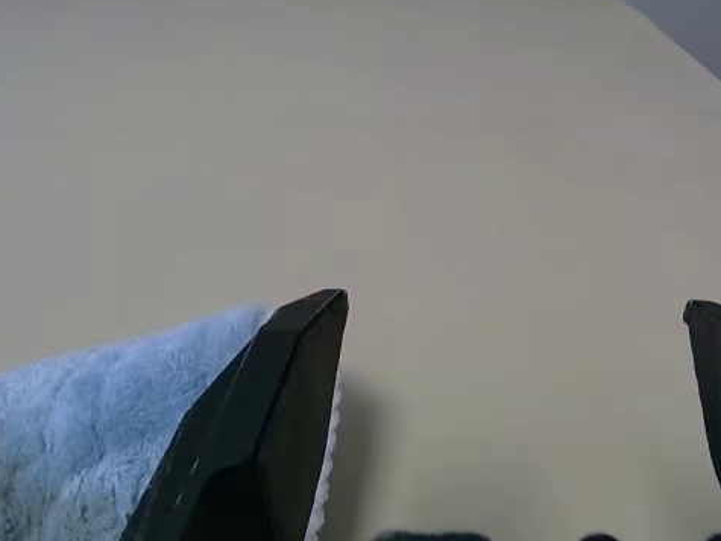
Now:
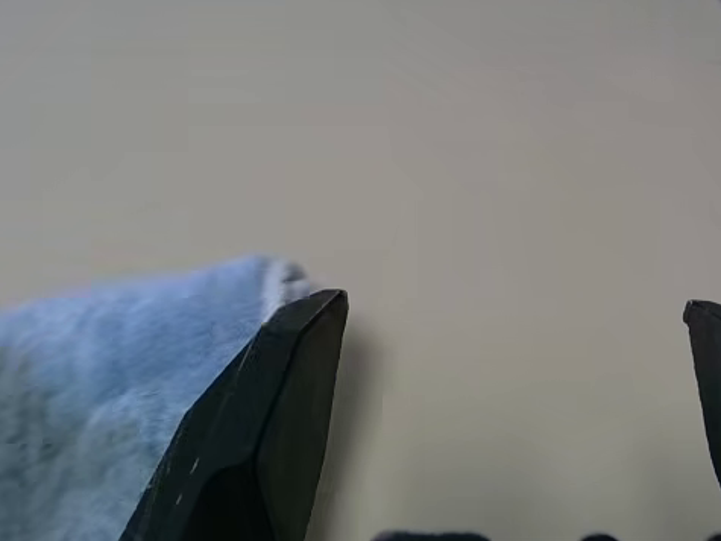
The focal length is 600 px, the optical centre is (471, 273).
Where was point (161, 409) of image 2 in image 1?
[143, 475]
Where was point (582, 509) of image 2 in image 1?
out of view
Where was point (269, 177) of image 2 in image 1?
[262, 238]
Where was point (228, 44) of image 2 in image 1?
[218, 121]
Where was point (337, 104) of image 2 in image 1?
[329, 167]
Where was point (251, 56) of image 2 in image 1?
[241, 130]
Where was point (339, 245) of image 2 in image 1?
hidden
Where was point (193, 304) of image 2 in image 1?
[181, 358]
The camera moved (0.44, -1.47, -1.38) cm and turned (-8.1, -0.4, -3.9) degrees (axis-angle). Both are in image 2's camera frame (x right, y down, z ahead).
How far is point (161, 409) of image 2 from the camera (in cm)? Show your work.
In image 1: (143, 475)
Lens distortion: small
Without the rotation = (143, 475) rotated by (8.1, 0.4, 3.9) degrees = (150, 362)
Parallax in y = 362 - 409 = -47 px
Pixels from centre = 362 - 273 = 89 px
Depth = (focal length * move down - pixels from centre * move ahead) / parallax = (600 * (-1.47) - 89 * (-1.38)) / (-47) = (-882 - (-122.82)) / (-47) = -759.18 / (-47) = 16.2 cm
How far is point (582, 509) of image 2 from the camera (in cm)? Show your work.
In image 1: out of view, so can't triangulate
Depth by eye: about 17.9 cm
